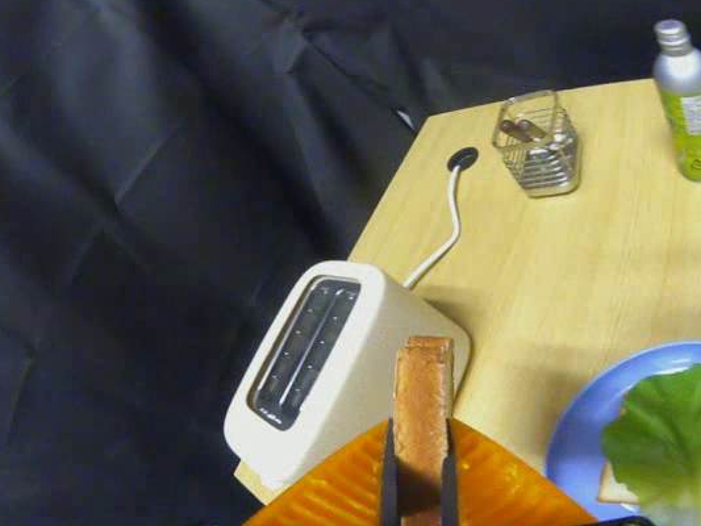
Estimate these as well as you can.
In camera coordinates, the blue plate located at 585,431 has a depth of 10.9 in.
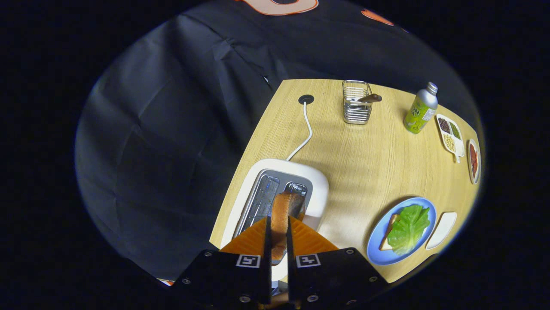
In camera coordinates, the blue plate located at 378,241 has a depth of 7.9 in.
